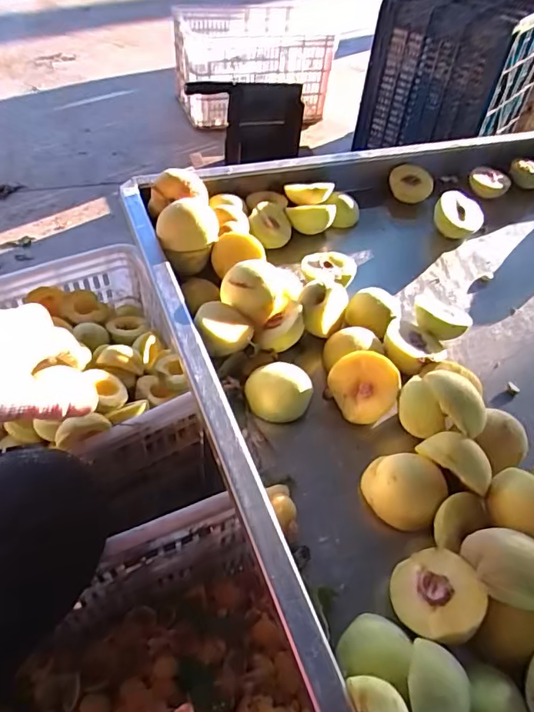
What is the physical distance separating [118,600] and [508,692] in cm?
41.6

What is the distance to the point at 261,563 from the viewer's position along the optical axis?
333 mm

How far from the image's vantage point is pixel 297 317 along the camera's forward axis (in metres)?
0.498

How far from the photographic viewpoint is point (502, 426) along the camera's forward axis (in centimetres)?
44.4

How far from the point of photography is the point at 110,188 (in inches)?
56.42

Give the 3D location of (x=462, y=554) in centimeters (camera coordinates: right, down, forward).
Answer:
(14.3, 14.5, 36.8)

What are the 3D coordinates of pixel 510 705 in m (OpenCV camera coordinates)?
(0.151, 0.217, 0.312)

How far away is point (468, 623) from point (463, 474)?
0.110 meters

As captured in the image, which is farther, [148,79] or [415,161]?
[148,79]

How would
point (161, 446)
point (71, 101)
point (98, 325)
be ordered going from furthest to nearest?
point (71, 101) > point (98, 325) > point (161, 446)

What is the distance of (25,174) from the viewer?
4.758 feet

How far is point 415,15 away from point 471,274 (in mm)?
765

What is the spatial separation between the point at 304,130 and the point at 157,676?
171.6 cm

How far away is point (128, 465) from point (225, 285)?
0.305 meters

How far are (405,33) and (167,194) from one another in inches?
33.47

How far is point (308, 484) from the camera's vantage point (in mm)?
432

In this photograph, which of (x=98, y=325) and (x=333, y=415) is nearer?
(x=333, y=415)

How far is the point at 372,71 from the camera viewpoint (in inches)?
46.94

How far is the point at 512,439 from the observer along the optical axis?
443mm

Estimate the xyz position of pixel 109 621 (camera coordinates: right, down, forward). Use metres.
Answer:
(-0.187, 0.317, 0.599)

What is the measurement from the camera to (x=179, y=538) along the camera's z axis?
540 mm

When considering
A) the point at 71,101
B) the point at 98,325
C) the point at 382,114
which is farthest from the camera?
the point at 71,101

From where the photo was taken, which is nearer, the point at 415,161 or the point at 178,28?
the point at 415,161
